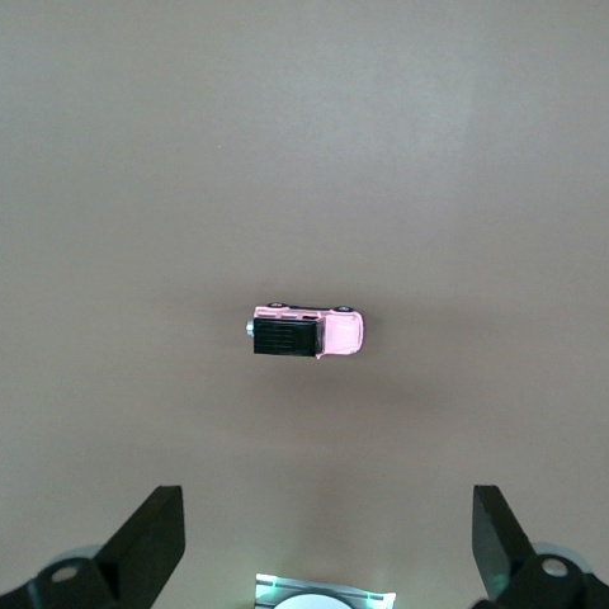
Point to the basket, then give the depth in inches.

no basket visible

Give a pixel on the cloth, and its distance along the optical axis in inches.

no cloth in this image

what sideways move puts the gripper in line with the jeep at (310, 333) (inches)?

left by 1.8 in

